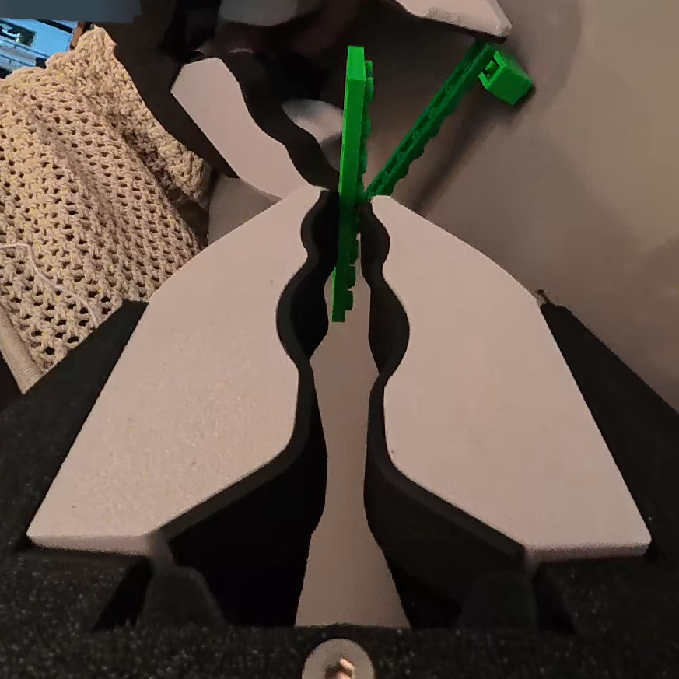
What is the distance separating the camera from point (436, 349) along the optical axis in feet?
0.286

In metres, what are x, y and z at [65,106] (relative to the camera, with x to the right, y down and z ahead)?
(-0.170, -0.147, 0.370)

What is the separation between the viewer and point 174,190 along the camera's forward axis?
393 mm

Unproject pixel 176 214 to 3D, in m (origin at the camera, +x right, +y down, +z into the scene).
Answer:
(-0.102, -0.082, 0.385)

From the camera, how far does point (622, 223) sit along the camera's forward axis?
0.129m

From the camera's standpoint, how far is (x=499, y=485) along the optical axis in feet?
0.235

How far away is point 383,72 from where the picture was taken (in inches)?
9.08

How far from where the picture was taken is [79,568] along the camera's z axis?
65mm

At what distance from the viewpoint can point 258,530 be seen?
0.073 metres

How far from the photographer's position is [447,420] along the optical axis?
7.8cm

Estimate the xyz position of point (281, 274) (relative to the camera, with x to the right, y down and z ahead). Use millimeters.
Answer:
(-9, -11, 99)

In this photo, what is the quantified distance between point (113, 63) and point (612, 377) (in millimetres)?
402

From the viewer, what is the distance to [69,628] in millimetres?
61
